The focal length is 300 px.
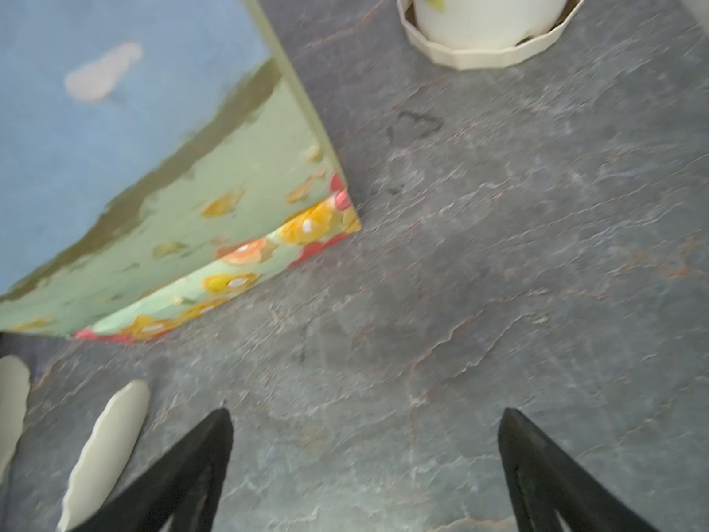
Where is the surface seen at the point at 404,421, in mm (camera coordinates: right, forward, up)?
(33, 194, -94)

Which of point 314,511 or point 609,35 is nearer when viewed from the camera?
point 314,511

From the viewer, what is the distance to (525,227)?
20.9 centimetres

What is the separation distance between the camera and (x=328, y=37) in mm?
317

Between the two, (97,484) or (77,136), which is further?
(97,484)

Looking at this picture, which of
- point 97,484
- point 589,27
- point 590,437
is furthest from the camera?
point 589,27

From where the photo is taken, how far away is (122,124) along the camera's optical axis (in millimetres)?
92

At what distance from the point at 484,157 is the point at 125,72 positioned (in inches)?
8.90

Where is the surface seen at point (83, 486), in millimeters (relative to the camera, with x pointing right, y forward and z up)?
(-185, 216, -140)

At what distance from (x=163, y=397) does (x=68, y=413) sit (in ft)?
0.305

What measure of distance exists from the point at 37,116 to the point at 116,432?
231mm

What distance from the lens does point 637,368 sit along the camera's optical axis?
171mm

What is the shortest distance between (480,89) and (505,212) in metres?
0.113

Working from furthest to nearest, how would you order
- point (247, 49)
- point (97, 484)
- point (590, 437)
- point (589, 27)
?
point (589, 27) → point (97, 484) → point (590, 437) → point (247, 49)

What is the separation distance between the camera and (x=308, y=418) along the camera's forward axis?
21.1cm

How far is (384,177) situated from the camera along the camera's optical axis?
0.817ft

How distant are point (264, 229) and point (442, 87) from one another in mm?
202

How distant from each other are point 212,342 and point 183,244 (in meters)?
0.113

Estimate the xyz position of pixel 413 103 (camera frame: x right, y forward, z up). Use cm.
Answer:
(5.4, 26.4, 13.7)

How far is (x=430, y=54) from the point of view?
26.5 centimetres

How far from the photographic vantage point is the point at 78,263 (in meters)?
0.140

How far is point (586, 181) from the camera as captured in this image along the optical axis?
207 millimetres
